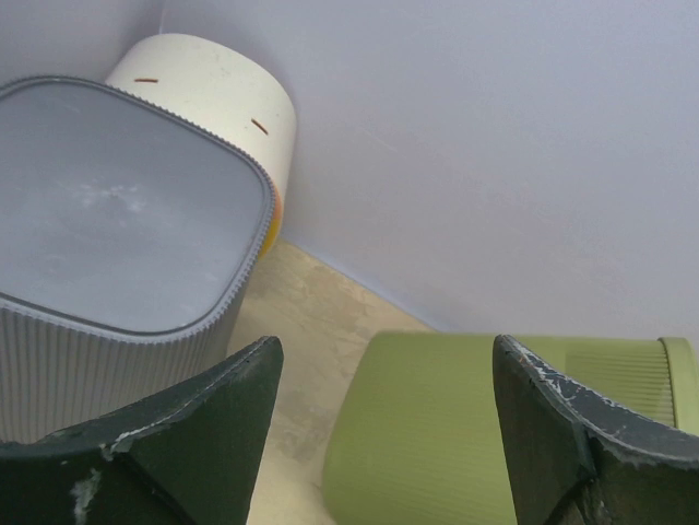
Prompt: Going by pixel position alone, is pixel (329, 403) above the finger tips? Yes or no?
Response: no

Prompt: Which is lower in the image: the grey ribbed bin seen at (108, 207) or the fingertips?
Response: the fingertips

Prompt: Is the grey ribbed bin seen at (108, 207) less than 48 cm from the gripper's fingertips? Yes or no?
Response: yes

